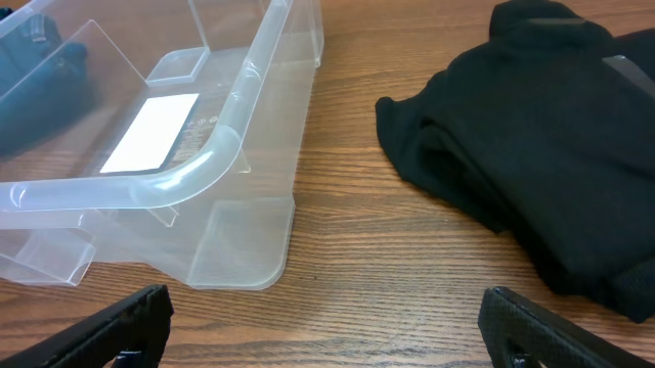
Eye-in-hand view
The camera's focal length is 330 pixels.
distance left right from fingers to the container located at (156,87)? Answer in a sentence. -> I'd say 8.8 in left.
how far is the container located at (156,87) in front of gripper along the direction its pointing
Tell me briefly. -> 14.7 in forward.
